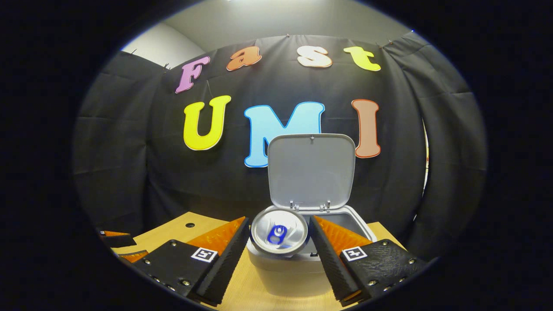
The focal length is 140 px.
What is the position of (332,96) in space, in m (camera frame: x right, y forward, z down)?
(0.247, 0.536, -0.302)

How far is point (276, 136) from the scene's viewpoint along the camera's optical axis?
0.287m

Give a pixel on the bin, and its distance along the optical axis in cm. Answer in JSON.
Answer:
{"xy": [303, 264], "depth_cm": 15.0}

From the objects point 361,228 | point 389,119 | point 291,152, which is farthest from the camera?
point 389,119

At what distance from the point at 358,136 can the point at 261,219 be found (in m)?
0.575

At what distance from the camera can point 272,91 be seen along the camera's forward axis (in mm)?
579

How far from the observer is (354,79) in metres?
0.519

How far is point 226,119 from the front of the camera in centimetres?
60.9

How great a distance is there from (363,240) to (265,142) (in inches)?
20.68

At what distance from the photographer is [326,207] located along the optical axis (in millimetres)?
306

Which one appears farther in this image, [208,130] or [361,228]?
[208,130]

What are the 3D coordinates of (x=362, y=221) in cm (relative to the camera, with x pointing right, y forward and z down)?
(17.0, 20.6, 14.6)

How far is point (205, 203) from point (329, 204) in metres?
0.651

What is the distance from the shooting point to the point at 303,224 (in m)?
0.118

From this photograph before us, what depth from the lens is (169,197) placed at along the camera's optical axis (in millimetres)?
675

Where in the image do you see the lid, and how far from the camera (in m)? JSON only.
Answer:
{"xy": [310, 170], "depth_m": 0.294}

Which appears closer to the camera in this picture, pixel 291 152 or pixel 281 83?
pixel 291 152

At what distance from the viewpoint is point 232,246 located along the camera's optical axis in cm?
8.1

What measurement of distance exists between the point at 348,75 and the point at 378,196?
715 mm

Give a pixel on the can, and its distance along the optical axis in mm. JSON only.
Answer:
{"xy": [279, 231], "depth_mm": 114}
